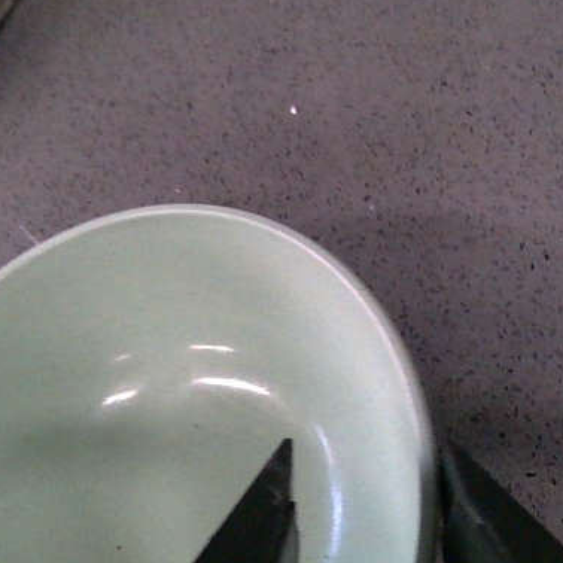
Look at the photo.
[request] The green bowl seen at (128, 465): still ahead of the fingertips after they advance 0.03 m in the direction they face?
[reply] Yes.
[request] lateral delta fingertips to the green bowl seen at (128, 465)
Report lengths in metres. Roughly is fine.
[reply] left: 0.06
